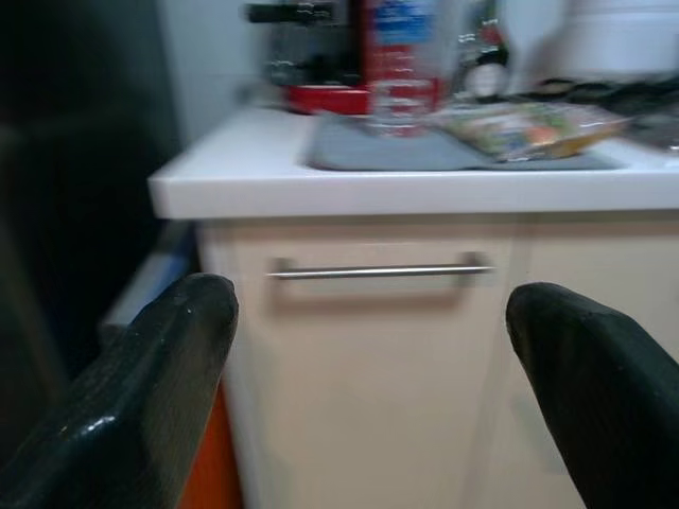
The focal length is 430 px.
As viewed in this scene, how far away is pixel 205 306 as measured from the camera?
0.082 m

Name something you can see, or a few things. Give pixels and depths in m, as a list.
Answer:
- packet (525, 121): 0.423 m
- bottle (400, 74): 0.450 m

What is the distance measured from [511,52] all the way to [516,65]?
0.218ft

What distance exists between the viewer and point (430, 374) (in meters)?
0.491

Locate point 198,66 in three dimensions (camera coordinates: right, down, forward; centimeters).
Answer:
(-27.8, -37.5, 83.6)

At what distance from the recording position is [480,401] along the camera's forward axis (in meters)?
0.522

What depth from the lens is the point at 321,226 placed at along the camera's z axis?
394 millimetres

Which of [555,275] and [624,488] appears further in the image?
[555,275]

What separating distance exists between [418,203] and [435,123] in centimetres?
15.1

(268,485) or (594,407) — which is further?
(268,485)

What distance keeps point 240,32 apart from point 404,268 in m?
0.656

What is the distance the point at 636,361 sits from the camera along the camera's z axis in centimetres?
6.5

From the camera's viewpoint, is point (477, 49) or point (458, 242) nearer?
point (458, 242)

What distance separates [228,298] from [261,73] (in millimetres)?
848

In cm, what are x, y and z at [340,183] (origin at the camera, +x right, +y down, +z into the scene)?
(-0.1, -6.4, 37.0)

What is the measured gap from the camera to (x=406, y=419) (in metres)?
0.524

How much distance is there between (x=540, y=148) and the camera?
0.401 metres

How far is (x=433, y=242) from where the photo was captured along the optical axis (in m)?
0.412
